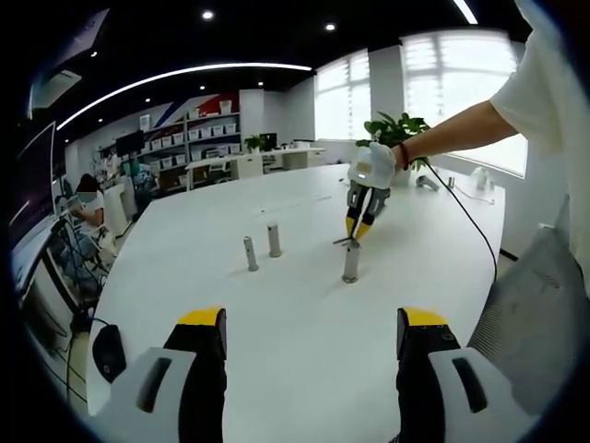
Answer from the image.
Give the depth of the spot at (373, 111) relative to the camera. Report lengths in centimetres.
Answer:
~260.9 centimetres.
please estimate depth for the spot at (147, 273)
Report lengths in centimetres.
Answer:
~29.7 centimetres.
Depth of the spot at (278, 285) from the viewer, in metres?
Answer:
~0.296 metres.
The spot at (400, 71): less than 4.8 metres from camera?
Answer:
Yes.
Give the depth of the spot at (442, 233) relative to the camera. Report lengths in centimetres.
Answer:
~42.1 centimetres.
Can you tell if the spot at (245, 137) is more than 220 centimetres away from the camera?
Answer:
Yes.
